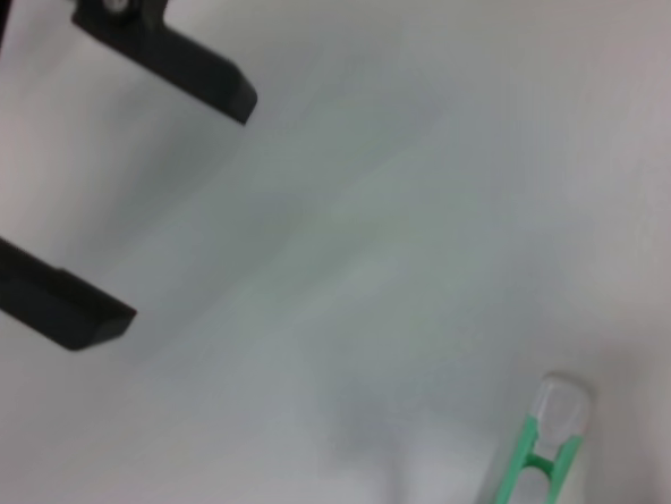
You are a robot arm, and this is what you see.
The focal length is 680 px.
Work out how far the point at (23, 67) is from the camera's viewpoint. Roughly is fine. Spell it out.
two hundred sixty millimetres
Is the point at (408, 248) at less than 100 millimetres from the camera? (Y/N)
N
How far away from the viewer does the point at (128, 361) sit? Roughly is fine. Spell it out.
two hundred thirty-nine millimetres
From where this photo was taken, how far away is the point at (109, 406)? Roughly is fine. Spell it out.
two hundred thirty-nine millimetres
What is the distance between the camera and the point at (400, 220)? Roughly is fine. Spell it out.
two hundred fifteen millimetres
depth of the point at (234, 502)
Roughly is fine. Spell it out.
two hundred twenty-four millimetres
